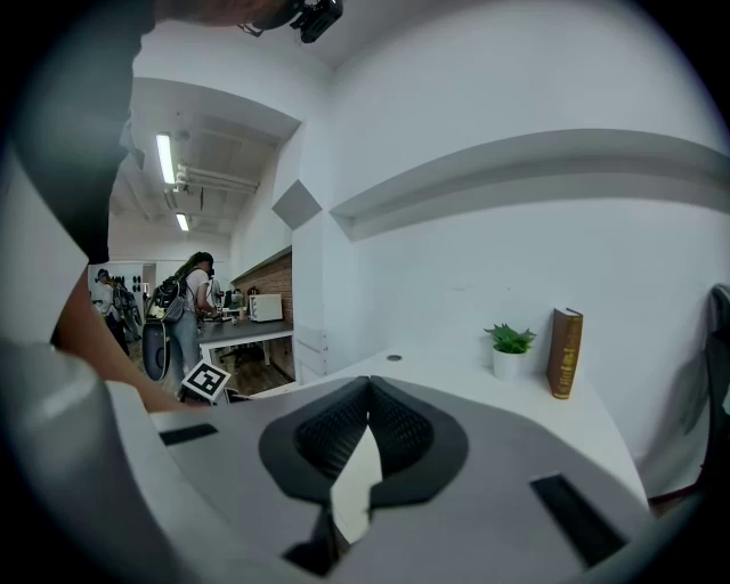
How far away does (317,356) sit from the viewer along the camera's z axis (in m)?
0.896

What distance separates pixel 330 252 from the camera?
2.985 ft

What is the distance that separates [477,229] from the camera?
0.557 metres

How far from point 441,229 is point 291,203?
0.855 metres

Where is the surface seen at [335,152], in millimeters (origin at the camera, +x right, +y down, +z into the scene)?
(-191, -822, 844)

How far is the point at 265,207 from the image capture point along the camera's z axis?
1.900 metres

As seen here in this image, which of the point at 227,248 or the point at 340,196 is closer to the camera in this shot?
the point at 340,196

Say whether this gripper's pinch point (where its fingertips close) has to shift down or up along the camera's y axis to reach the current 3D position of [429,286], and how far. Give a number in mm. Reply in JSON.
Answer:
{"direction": "up", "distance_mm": 73}

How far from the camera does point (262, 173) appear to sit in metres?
2.194

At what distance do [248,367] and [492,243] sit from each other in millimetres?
3167

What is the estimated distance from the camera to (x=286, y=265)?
1.682 m

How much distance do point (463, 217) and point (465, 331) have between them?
440 millimetres

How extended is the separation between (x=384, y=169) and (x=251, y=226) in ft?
8.665

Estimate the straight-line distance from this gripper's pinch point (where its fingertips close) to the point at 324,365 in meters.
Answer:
0.854

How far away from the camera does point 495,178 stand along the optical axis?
487mm

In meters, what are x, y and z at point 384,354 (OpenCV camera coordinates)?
(0.078, 0.295, 0.780)

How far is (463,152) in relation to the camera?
43.4 cm

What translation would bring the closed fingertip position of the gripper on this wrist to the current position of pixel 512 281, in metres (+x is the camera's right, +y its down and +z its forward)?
(0.499, -0.089, 0.379)

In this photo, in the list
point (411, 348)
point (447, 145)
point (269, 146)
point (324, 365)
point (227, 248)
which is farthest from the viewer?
point (227, 248)

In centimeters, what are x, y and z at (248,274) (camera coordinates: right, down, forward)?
(-224.8, -32.3, 283.3)

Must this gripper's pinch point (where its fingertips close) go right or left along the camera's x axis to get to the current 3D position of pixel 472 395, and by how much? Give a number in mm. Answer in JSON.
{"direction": "right", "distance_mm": 307}

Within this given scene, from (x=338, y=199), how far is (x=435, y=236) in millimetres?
531

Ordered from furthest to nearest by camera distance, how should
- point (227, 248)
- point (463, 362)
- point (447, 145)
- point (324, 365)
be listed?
point (227, 248) → point (324, 365) → point (463, 362) → point (447, 145)

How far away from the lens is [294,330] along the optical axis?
1.075 meters

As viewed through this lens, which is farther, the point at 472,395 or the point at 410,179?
the point at 410,179

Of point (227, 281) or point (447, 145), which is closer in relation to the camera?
point (447, 145)

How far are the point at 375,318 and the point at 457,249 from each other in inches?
20.37
